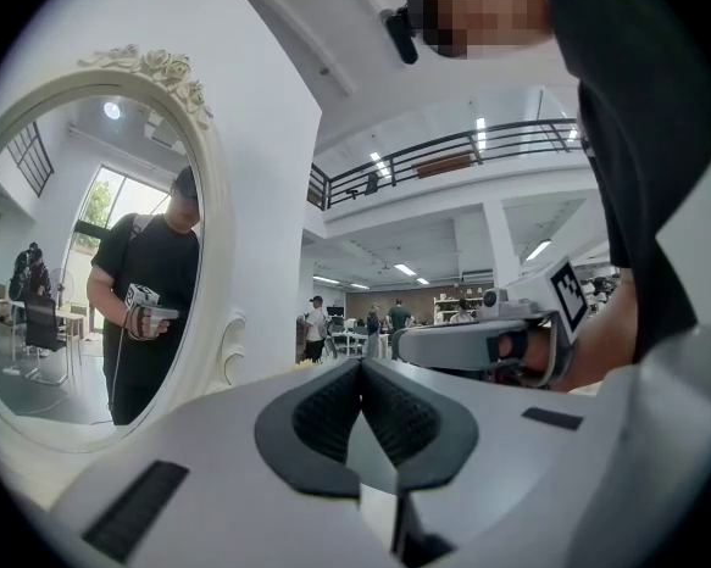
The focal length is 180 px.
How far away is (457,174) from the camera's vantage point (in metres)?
1.859

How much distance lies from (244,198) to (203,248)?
0.487ft

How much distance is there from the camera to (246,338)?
1.068ft

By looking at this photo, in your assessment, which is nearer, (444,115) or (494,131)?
(494,131)

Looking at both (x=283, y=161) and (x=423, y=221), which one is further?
(x=423, y=221)

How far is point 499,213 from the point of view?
5.299 feet

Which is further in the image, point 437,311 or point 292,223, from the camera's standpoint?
point 437,311

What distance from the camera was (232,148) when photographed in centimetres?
29.0

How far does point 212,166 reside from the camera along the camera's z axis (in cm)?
24.1

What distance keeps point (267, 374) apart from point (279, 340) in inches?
3.23

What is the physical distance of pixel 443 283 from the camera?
4556mm

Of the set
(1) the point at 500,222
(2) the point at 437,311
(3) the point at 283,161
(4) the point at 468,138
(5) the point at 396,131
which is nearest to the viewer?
(3) the point at 283,161

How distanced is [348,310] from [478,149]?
14.752 feet

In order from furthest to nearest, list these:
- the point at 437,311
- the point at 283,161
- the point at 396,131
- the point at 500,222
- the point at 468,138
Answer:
the point at 437,311 → the point at 396,131 → the point at 468,138 → the point at 500,222 → the point at 283,161

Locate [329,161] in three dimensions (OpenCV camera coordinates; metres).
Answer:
(-0.616, -2.859, 3.770)

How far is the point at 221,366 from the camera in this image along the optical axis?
0.256 m

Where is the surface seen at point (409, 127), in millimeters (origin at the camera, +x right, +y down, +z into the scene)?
(1015, -3006, 2761)

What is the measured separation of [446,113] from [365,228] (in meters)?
2.603

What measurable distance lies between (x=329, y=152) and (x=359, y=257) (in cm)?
251.5

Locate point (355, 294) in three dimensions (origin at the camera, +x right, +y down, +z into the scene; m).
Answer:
(-0.002, 0.285, 4.997)

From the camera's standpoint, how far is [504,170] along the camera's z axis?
1531 millimetres

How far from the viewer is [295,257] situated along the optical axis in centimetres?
48.7

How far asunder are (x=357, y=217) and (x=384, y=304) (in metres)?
2.648
